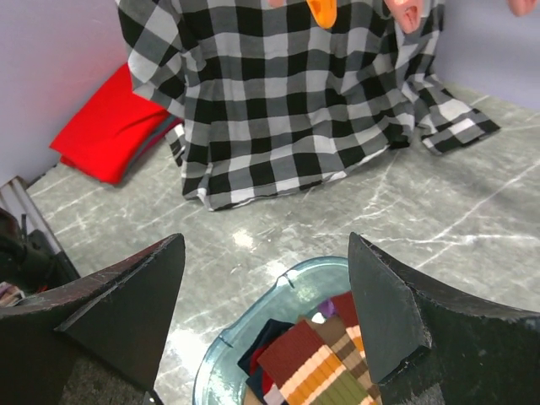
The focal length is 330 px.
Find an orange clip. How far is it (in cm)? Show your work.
Position in the image: (326, 14)
Edge pixels: (312, 14), (336, 14)
Span in the image = 336 - 312 = 24 px
True span ≈ 1.7 cm
Distance from the camera = focal length · true span / span in the image = 330 · 1.7 / 24 = 23.4 cm
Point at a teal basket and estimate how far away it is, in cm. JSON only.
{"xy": [317, 278], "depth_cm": 39.6}
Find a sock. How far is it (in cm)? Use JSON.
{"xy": [308, 375], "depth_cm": 35.8}
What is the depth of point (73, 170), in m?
0.707
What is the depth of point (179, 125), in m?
0.698
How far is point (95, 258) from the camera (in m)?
0.571
